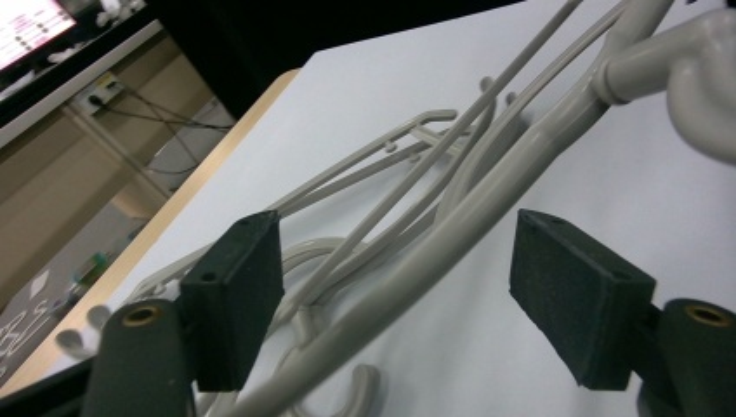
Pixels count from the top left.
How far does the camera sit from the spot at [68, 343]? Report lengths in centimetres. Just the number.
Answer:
30.4
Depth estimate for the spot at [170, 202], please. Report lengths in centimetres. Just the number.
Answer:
51.9
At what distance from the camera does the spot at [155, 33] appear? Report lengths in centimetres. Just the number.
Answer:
152.4
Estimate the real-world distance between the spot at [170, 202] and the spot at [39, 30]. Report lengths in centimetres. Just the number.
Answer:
169.2
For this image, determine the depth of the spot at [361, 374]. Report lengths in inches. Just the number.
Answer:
8.3
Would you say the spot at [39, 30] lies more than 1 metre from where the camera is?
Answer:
yes
